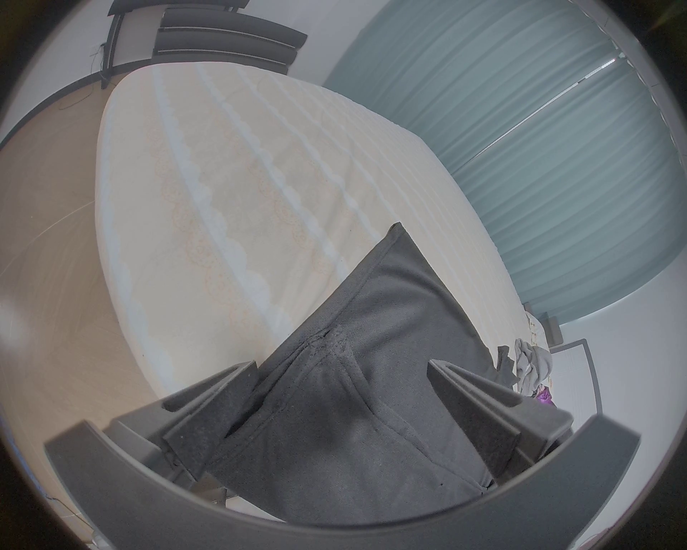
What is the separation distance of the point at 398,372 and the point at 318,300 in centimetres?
9.9

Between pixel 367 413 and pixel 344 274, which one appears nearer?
pixel 367 413

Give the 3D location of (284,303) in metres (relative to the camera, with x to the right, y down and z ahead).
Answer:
(-0.041, 0.020, 0.128)

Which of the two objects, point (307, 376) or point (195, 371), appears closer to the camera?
point (195, 371)

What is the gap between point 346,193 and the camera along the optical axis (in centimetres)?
21.8

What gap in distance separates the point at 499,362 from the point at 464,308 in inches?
7.83

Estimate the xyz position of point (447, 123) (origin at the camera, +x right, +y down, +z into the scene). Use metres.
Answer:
(0.812, -1.170, 1.061)

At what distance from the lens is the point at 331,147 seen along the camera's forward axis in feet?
0.812

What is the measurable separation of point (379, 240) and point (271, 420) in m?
0.202

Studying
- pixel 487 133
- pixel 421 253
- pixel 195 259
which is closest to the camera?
pixel 195 259

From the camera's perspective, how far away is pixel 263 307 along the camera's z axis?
118mm

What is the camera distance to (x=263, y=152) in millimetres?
168

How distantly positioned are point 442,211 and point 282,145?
416 millimetres

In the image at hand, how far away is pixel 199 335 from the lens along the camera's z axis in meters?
0.091

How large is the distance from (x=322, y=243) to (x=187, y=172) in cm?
13.5

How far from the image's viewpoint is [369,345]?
5.86 inches

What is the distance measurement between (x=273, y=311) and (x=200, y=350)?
0.052 meters

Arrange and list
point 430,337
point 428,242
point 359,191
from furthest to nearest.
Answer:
1. point 428,242
2. point 359,191
3. point 430,337

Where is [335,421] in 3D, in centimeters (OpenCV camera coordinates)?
(-0.5, 10.1, 10.8)

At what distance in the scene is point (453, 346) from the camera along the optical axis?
8.66 inches

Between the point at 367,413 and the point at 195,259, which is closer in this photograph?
the point at 195,259

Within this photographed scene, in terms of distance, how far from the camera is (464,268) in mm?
369

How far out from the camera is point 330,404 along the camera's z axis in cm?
11.2
